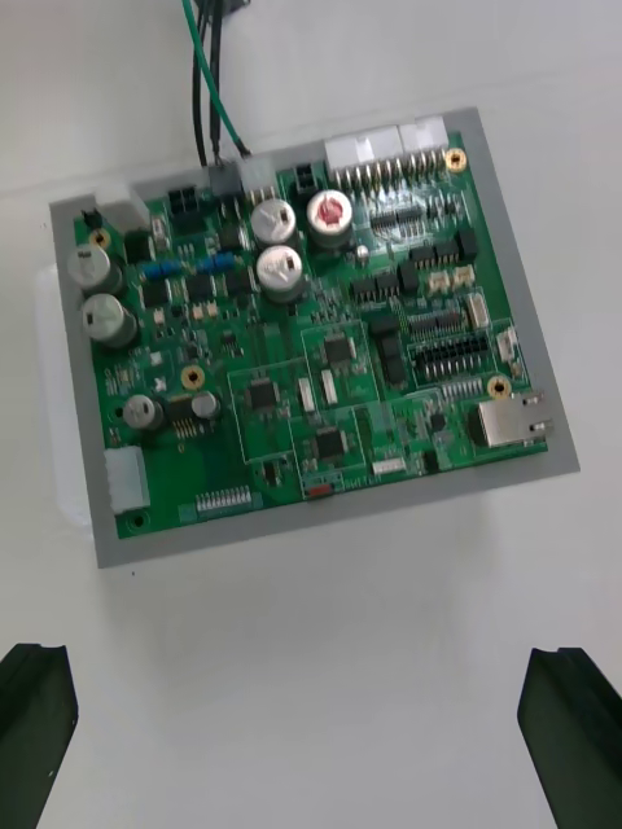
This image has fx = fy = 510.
Question: Which side border of the image, left or right, has less space between it and the round capacitor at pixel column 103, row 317?
Answer: left

Question: To hold on to the round capacitor with a single half-width crop, which side should I cut away, right or left?
Answer: right

